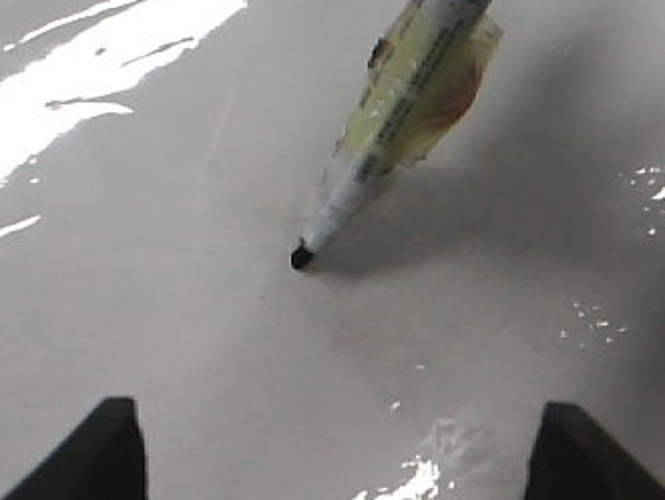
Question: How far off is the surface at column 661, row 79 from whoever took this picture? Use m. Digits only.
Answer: 0.328

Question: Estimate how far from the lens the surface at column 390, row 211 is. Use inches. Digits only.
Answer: 11.3

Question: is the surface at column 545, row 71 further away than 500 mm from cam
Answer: no

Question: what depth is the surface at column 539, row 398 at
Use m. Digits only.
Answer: 0.277

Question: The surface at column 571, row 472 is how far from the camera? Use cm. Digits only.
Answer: 9.7

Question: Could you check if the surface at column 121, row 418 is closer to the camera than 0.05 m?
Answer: no

